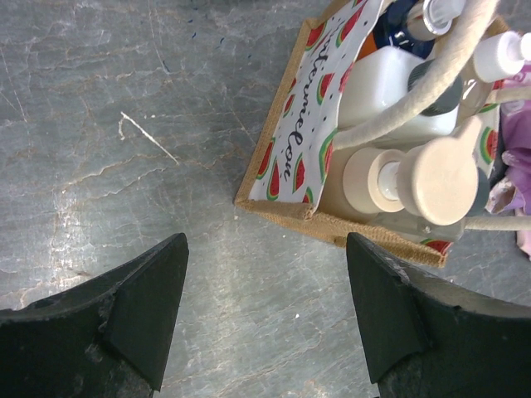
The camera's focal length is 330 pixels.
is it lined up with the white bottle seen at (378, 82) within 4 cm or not no
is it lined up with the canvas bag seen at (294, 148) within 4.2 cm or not no
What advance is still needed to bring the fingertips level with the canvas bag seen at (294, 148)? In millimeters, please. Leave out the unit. 117
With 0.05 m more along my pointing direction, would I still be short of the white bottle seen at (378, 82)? yes
